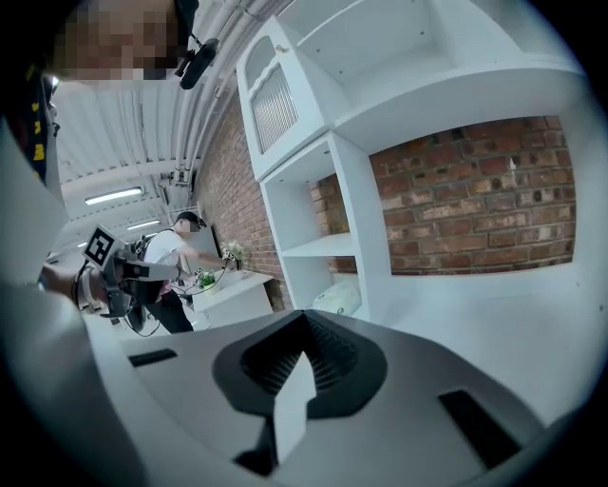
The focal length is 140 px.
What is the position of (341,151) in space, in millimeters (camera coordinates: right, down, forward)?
(78, -184, 269)

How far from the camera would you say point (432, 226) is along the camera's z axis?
39.9 cm

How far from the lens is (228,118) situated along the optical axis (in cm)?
113.5

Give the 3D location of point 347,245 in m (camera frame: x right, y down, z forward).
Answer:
(0.105, 0.015, 0.342)

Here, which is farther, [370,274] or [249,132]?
[249,132]

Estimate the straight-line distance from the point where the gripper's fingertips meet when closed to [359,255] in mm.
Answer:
214

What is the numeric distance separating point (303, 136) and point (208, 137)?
2214 mm

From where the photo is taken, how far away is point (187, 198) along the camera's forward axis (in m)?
3.127

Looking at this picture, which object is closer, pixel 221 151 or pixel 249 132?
pixel 249 132

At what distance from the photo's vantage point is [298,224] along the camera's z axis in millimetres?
543

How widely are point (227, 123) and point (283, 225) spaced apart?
1.550 m

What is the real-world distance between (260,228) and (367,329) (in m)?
1.141

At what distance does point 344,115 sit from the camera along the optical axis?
0.225 m

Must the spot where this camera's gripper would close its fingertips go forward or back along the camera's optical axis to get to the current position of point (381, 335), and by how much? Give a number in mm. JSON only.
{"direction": "back", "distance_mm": 44}

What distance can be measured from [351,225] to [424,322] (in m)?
0.341

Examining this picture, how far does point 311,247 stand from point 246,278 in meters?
1.055

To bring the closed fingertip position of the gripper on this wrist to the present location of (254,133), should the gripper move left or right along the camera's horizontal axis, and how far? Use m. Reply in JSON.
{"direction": "left", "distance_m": 0.158}

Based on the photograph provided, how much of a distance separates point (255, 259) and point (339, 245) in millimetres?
1153

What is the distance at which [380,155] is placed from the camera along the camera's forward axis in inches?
17.89

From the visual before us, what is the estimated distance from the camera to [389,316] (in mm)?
367

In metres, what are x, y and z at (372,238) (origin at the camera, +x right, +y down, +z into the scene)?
(0.169, -0.003, 0.333)

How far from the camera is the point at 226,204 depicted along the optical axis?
1.538 meters

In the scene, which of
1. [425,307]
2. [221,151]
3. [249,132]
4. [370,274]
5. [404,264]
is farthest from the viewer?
[221,151]

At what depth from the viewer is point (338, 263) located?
70.2 cm

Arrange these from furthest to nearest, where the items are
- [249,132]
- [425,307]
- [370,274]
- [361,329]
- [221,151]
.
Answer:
1. [221,151]
2. [249,132]
3. [425,307]
4. [370,274]
5. [361,329]

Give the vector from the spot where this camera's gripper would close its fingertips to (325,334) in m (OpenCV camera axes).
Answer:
(0.020, 0.005, -0.029)

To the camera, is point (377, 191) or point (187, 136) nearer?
point (377, 191)
